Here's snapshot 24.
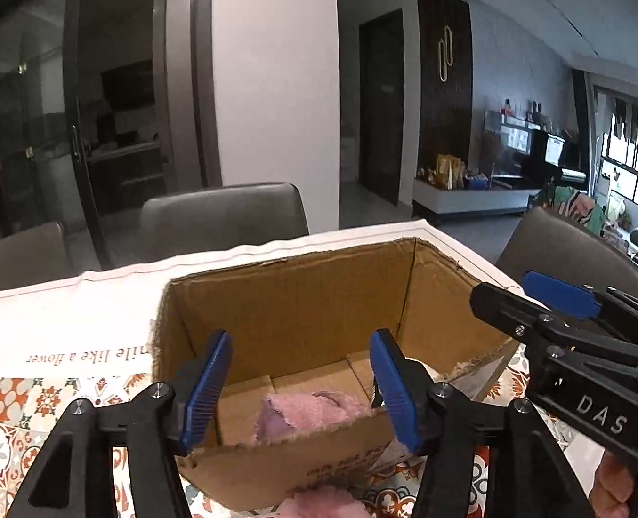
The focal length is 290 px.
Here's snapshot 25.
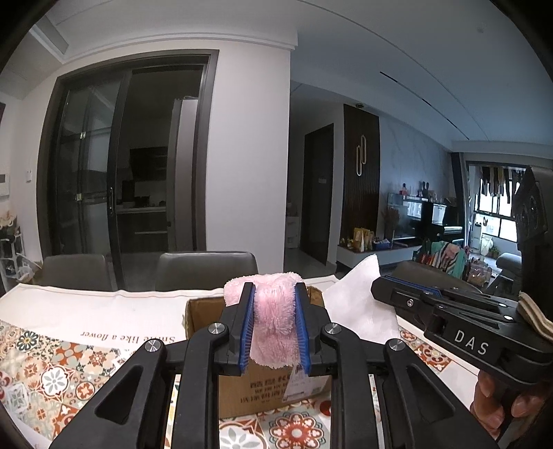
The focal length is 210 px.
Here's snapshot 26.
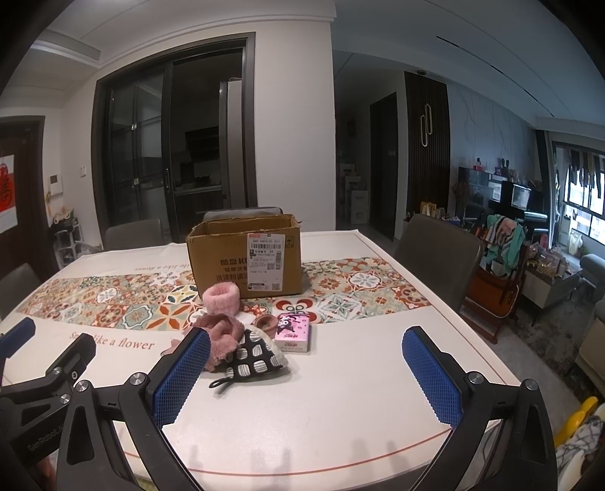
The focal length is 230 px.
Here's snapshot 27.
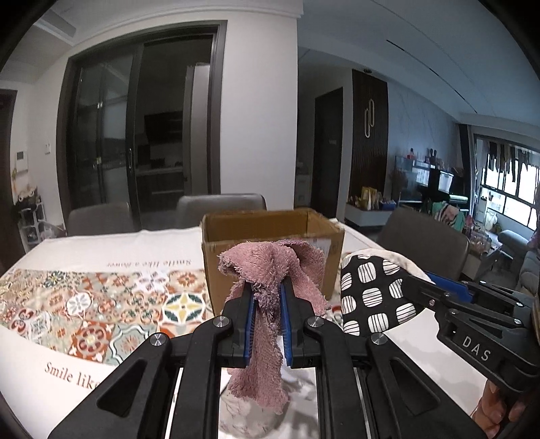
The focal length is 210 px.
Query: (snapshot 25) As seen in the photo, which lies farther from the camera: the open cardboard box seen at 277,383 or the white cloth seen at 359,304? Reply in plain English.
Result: The open cardboard box is the more distant one.
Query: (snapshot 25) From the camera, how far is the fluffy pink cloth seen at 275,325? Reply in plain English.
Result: 0.11 m.
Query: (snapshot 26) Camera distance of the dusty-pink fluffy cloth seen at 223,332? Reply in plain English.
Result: About 0.31 m.
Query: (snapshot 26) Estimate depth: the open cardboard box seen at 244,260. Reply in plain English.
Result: Roughly 0.45 m.
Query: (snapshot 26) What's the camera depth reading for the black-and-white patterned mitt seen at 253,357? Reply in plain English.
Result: 0.29 m, roughly.
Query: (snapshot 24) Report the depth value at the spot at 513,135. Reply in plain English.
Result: The camera is 2.49 m from the spot at 513,135.
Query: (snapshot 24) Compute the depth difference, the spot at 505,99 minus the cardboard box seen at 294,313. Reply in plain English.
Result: Roughly 2.06 m.
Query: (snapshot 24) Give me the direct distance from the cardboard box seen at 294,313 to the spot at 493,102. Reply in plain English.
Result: Around 3.23 m.
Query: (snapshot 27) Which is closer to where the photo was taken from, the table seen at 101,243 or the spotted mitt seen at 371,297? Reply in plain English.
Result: The spotted mitt is nearer.
